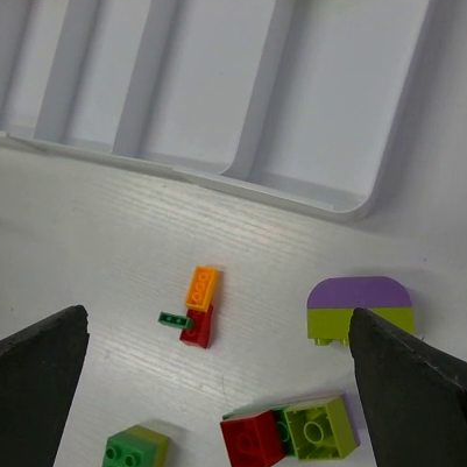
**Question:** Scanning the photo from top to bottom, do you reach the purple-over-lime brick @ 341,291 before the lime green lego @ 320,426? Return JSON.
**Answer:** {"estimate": "yes"}

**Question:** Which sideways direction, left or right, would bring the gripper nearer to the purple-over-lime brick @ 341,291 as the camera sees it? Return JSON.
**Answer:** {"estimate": "right"}

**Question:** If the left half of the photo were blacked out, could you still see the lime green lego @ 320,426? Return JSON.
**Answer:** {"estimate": "yes"}

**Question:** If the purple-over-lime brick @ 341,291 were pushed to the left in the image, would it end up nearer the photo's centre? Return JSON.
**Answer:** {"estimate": "yes"}

